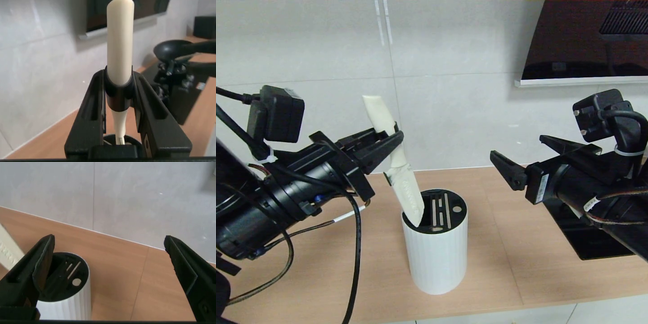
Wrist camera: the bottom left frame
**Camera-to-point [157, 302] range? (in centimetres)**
48.9 cm

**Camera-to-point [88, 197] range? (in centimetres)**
69.7 cm

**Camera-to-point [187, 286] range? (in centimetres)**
9.2 cm

